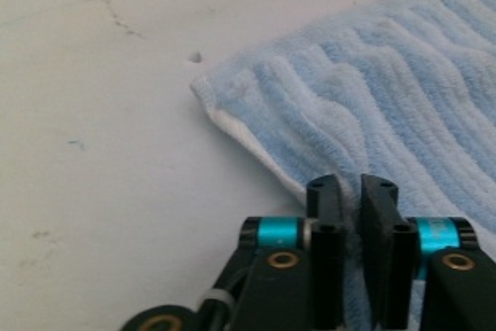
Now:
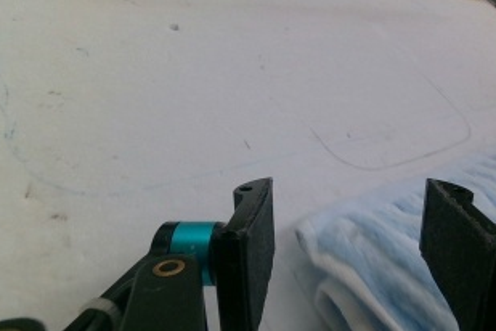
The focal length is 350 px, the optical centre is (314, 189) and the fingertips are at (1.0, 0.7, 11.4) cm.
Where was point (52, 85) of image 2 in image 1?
[37, 222]
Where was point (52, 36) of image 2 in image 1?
[38, 132]
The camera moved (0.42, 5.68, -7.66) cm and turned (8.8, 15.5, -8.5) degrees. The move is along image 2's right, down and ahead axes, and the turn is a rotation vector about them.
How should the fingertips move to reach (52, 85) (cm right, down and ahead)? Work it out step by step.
Match in image 1: (37, 222)
Lens distortion: small
Corrected for the turn = (37, 222) rotated by (-8.8, -15.5, 8.5) degrees = (-182, 233)
Parallax in x = -182 - 52 = -234 px
Pixels from centre = -182 - 314 = -496 px
Depth = (focal length * move right - pixels from centre * move ahead) / parallax = (350 * 0.42 - (-496) * (-7.66)) / (-234) = (147 - 3799.36) / (-234) = -3652.36 / (-234) = 15.6 cm
Right of the camera ~ -11.9 cm
Down from the camera ~ -4.7 cm
Offset = (right, down, depth) - fingertips = (-11.9, -4.7, 15.6) - (1.0, 0.7, 11.4) = (-12.9, -5.4, 4.2) cm
If I closed now, would that point be between the fingertips? no
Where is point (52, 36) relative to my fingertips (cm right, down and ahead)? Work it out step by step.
Match in image 1: (38, 132)
Lens distortion: small
Corrected for the turn = (38, 132) rotated by (-8.8, -15.5, 8.5) degrees = (-138, 117)
Parallax in x = -138 - 52 = -190 px
Pixels from centre = -138 - 314 = -452 px
Depth = (focal length * move right - pixels from centre * move ahead) / parallax = (350 * 0.42 - (-452) * (-7.66)) / (-190) = (147 - 3462.32) / (-190) = -3315.32 / (-190) = 17.4 cm
Right of the camera ~ -13.2 cm
Down from the camera ~ -7.7 cm
Offset = (right, down, depth) - fingertips = (-13.2, -7.7, 17.4) - (1.0, 0.7, 11.4) = (-14.2, -8.4, 6.0) cm
If I closed now, would that point be between the fingertips? no
